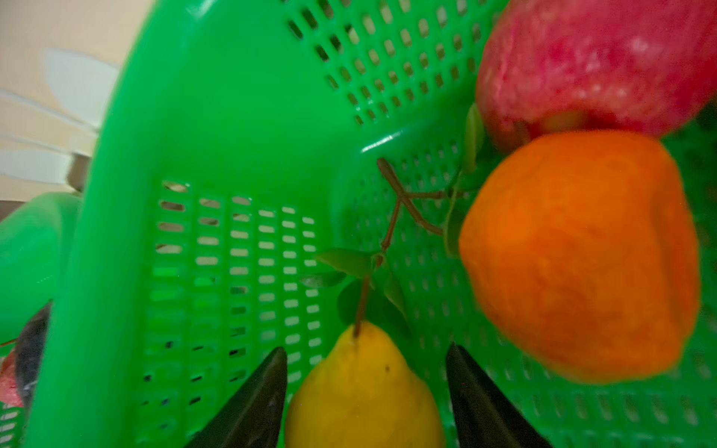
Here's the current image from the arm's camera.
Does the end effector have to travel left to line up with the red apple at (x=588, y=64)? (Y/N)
N.

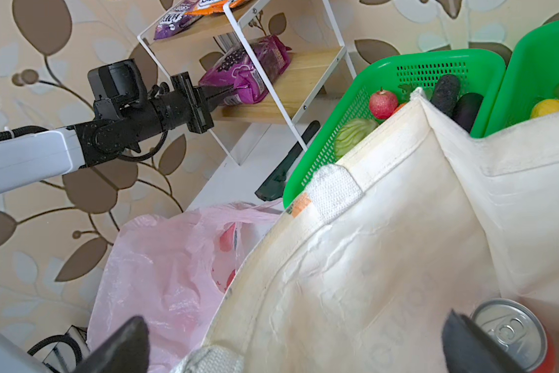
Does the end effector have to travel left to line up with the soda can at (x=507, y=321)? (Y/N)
N.

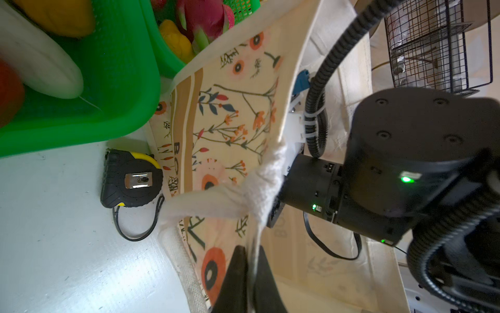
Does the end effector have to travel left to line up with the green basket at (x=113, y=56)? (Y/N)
Y.

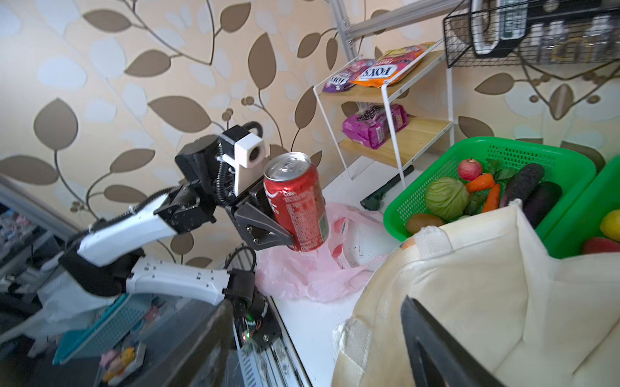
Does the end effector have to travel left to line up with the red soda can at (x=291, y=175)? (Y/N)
Y.

